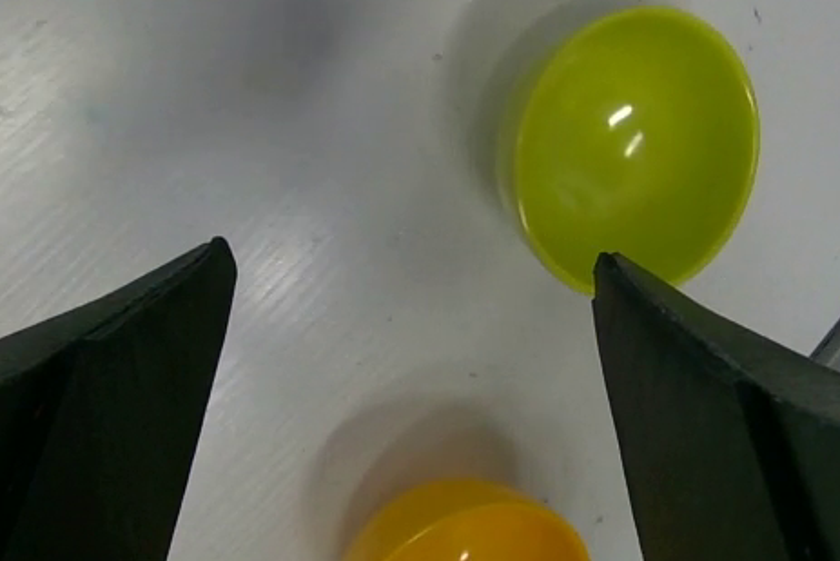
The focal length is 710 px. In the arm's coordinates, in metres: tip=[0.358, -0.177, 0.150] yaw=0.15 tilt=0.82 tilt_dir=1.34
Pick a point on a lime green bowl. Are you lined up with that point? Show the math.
Lime green bowl: pixel (630, 135)
Where the gripper would land if it went straight down: (295, 181)
Offset right in the picture ≈ 0.141 m
Offset up in the picture ≈ 0.017 m
Picture right, in the arm's axes = (cos(yaw), sin(yaw)) = (cos(0.15), sin(0.15)) = (0.989, 0.149)
Picture up, in the arm's axes = (-sin(yaw), cos(yaw)) = (-0.149, 0.989)
Move = offset right × picture right + offset up × picture up = 0.141 × (0.989, 0.149) + 0.017 × (-0.149, 0.989) = (0.137, 0.038) m
Target = tip + move = (0.358, -0.177) + (0.137, 0.038) = (0.495, -0.139) m
Length of the move = √(0.137² + 0.038²) = 0.142 m
Lined up (within 0.02 m)? 0.142 ≥ 0.02, so no
